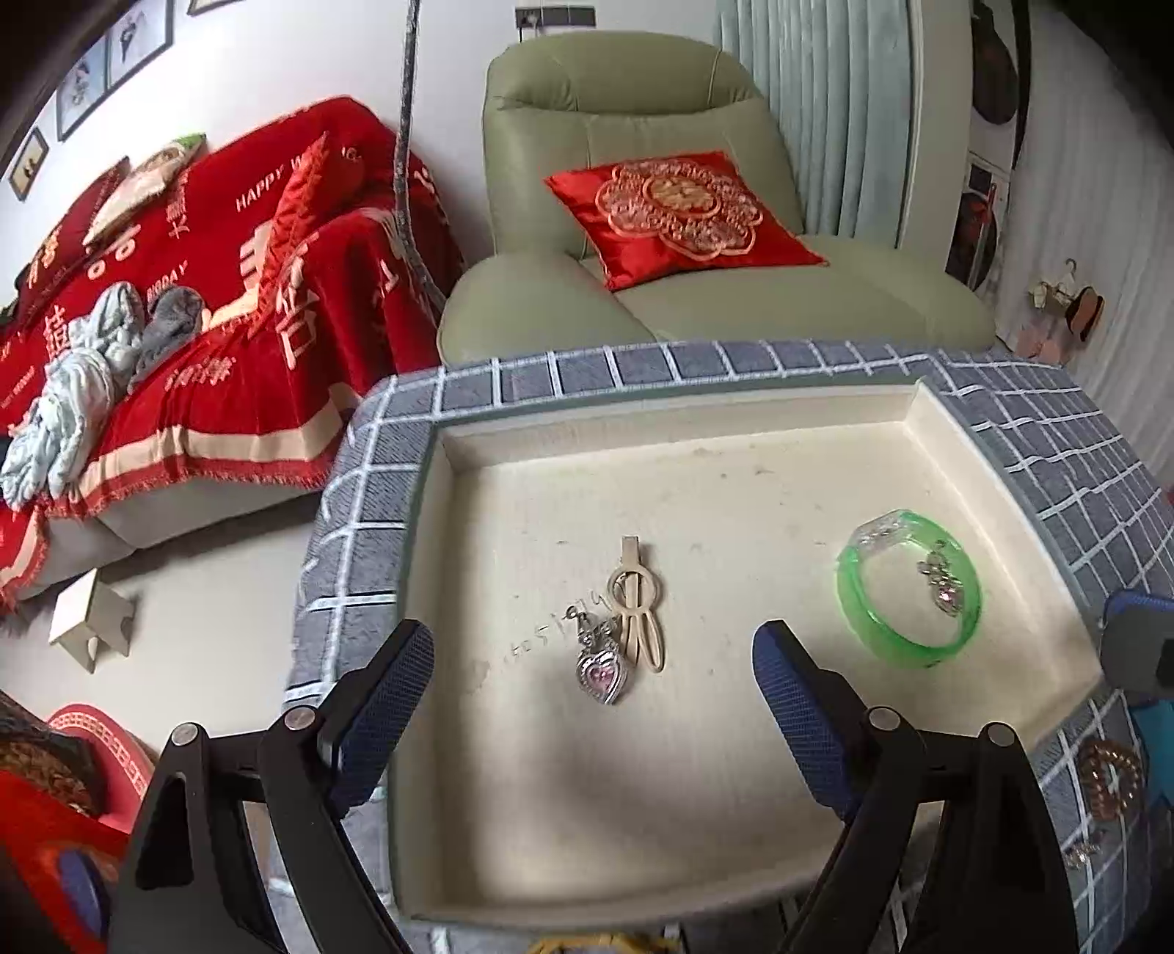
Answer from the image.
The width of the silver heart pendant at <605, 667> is 2 centimeters.
